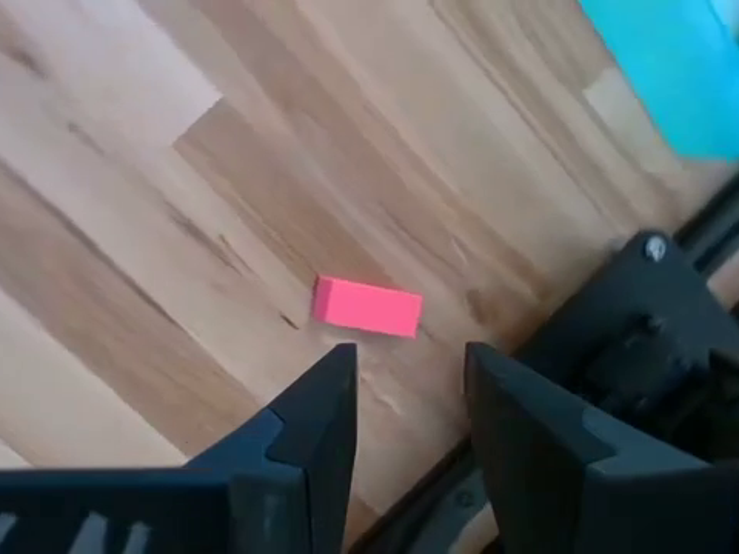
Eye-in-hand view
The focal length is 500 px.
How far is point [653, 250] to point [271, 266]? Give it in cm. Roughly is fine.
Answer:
Around 18 cm
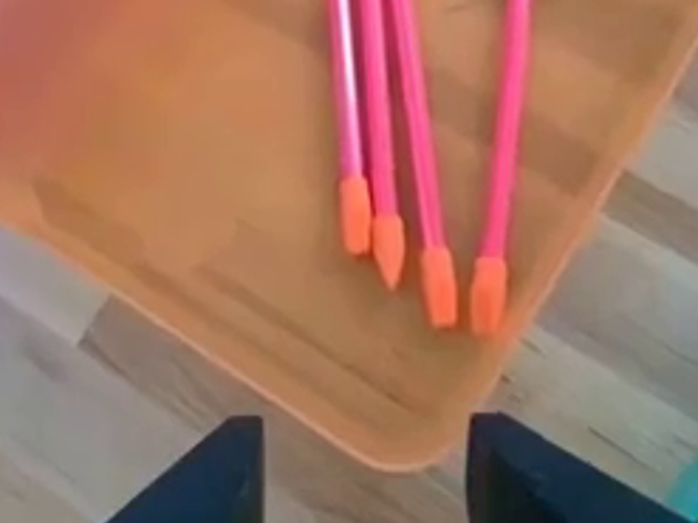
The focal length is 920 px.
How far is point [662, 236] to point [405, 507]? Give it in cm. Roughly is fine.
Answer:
Around 12 cm
